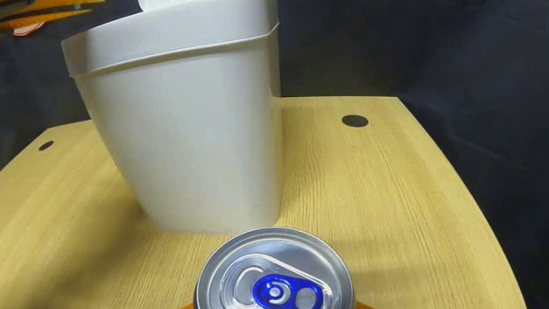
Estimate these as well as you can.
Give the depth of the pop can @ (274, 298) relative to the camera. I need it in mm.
90mm

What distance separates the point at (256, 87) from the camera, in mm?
200mm

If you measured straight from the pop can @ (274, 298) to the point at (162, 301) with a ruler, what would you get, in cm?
19.0cm

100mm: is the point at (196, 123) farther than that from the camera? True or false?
True

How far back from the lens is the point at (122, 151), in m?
0.221m

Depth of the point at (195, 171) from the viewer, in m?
0.232m

